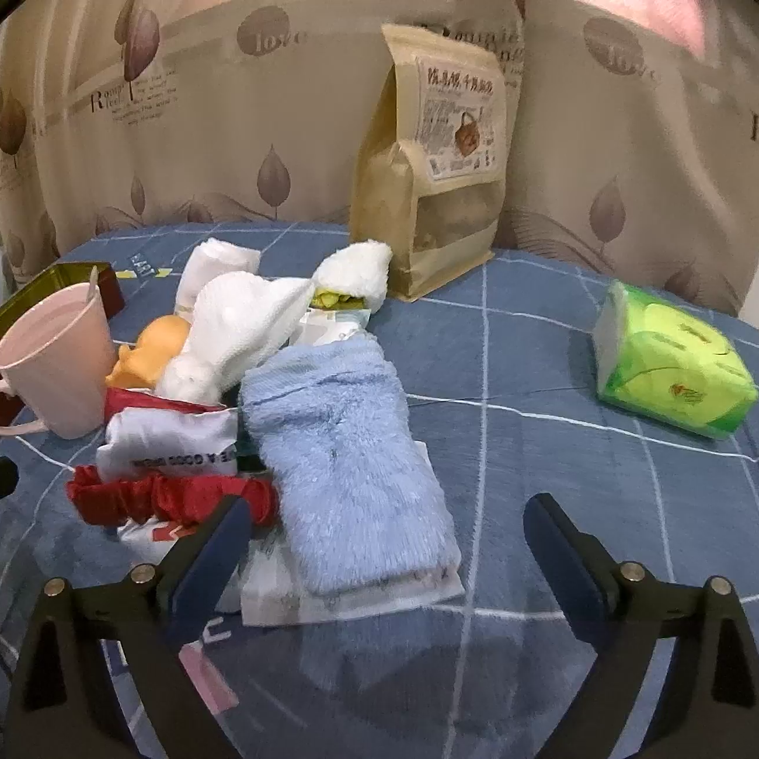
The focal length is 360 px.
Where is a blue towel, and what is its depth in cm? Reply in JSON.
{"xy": [365, 515], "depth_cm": 12.4}
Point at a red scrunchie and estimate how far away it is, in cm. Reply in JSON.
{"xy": [177, 499], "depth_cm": 12.4}
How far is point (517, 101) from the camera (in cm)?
26.9
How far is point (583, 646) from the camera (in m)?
0.116
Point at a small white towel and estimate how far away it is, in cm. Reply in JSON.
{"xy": [355, 270], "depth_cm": 25.6}
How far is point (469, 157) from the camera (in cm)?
27.5
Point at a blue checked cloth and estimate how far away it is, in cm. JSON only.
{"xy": [492, 359], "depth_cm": 25.5}
